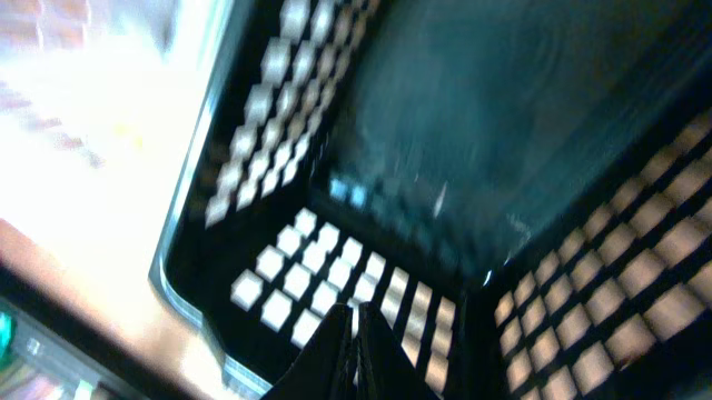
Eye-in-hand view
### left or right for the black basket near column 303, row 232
left

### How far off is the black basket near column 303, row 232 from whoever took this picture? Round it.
6 inches

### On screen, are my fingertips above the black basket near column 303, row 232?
no

